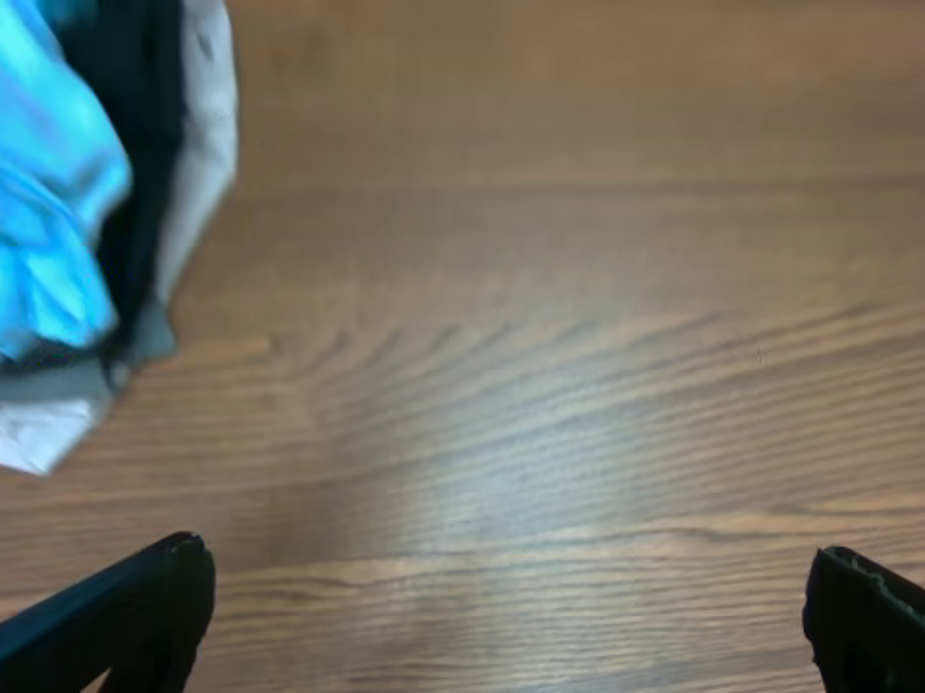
Operator: How far does the hand need to go straight ahead to be even with the cloth at (12, 166) (centimeters)? Digits only.
Robot: 14.2
Operator: how much to move the arm left or right and up or down so it lines up with the black garment at (122, 47)
(in centimeters)
Robot: left by 17.0, then up by 7.1
Operator: How far ahead of your fingertips is the black garment at (122, 47), counting only the way the gripper faces (centimeters)? Digits only.
Robot: 22.9
Operator: The cloth at (12, 166) is on the left or the right of the end effector?
Robot: left
